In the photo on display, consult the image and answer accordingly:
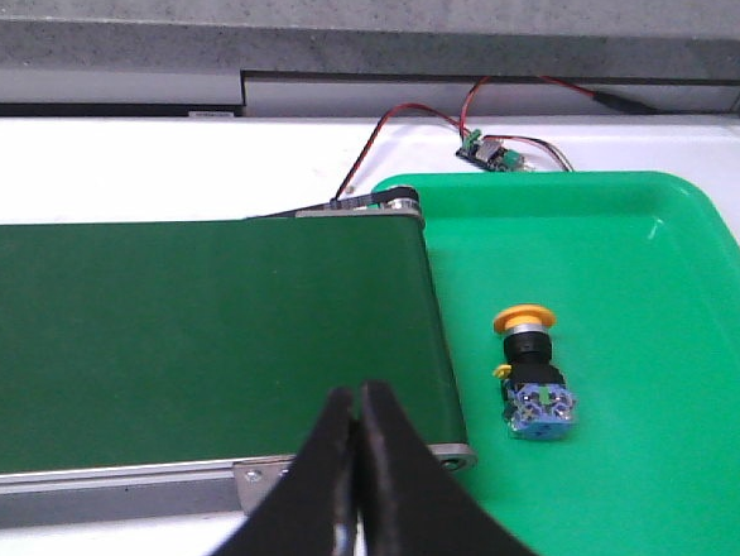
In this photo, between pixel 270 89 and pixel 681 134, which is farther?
pixel 681 134

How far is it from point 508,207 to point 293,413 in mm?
252

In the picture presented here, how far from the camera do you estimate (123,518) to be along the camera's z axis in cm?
32.7

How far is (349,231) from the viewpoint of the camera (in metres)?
0.37

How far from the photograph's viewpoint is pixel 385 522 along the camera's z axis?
0.07 meters

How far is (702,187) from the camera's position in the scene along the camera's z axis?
1.707ft

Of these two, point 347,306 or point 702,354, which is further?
point 702,354

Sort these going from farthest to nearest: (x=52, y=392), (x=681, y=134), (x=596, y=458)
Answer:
1. (x=681, y=134)
2. (x=596, y=458)
3. (x=52, y=392)

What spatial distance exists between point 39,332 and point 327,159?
265 millimetres

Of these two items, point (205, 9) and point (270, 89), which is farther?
point (270, 89)

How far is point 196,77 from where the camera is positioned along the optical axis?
0.50 metres

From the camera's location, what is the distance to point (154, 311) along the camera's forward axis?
12.76 inches

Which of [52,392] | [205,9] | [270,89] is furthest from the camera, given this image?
[270,89]

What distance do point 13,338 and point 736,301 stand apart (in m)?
0.43

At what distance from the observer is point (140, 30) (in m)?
0.44

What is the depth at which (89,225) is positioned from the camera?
0.35 meters

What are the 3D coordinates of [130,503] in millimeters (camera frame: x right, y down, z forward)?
(-119, 112, 311)

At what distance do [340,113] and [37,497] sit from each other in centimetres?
37.7

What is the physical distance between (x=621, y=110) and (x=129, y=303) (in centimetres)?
46.4

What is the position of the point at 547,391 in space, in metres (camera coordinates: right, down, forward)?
(0.100, 0.064, 0.358)

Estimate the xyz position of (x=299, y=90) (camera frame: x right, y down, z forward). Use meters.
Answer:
(-0.059, -0.158, 0.520)

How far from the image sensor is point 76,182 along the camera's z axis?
46.4 centimetres

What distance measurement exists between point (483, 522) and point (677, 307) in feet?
1.38
